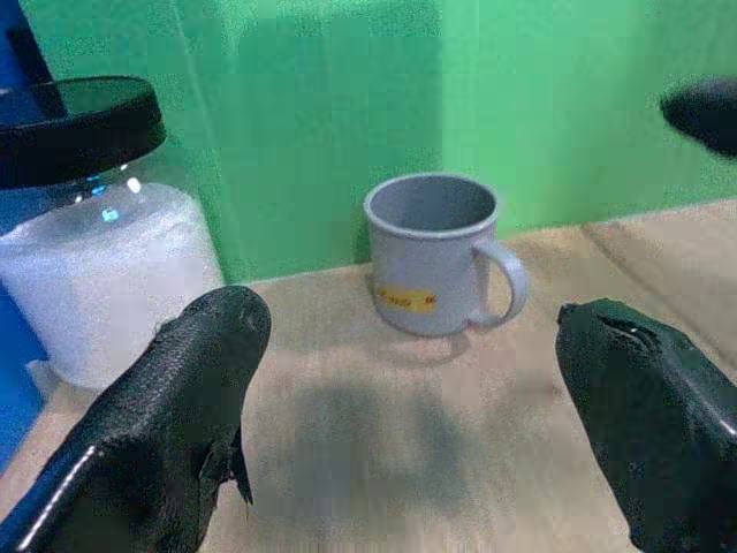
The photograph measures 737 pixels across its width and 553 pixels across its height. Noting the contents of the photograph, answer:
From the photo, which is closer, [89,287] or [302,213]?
[89,287]

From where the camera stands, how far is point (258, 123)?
300mm

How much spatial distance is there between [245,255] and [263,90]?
120mm

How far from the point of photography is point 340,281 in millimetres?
357

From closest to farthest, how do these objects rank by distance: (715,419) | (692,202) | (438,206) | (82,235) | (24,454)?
(715,419) → (82,235) → (24,454) → (438,206) → (692,202)

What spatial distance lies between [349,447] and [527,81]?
26.7 cm

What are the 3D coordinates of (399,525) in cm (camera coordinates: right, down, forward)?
(1.1, 11.2, 20.9)

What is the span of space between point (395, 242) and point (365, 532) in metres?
0.148

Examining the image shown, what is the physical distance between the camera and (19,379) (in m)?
0.258

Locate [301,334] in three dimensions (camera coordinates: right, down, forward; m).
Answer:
(-0.048, 0.039, 0.313)

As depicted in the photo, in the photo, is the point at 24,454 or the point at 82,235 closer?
the point at 82,235

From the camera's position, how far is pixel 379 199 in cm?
30.5

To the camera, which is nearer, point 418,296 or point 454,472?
point 454,472

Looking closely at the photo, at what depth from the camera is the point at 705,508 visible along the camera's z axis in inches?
2.43

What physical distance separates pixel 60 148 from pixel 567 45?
1.005 ft

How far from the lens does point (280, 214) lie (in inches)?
13.37

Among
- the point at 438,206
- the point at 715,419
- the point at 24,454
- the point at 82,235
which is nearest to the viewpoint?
the point at 715,419

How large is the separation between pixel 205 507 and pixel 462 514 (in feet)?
0.559

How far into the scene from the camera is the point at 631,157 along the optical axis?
1.244ft

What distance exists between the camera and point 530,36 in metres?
0.307

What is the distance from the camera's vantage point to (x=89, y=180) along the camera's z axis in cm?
21.1

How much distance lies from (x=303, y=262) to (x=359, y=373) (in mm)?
118

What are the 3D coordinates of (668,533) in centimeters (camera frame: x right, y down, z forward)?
(4.3, 3.7, 6.7)
